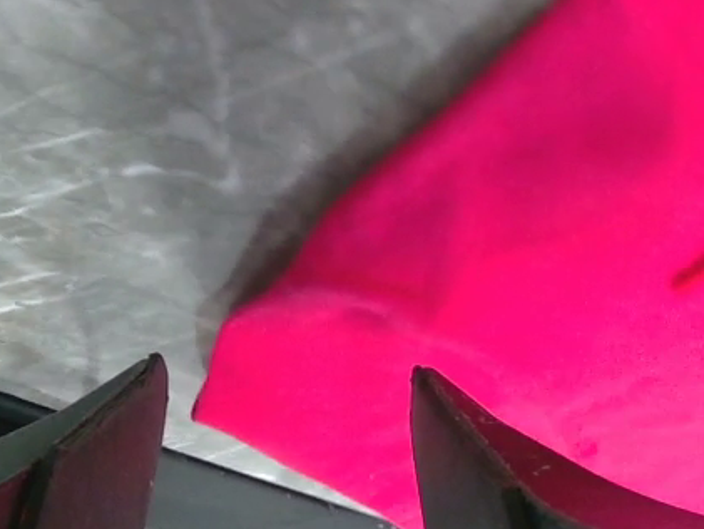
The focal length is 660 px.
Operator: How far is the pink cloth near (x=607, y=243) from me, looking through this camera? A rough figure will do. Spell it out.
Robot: Sixteen centimetres
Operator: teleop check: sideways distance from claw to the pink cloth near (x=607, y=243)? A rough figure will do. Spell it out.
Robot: Eight centimetres right
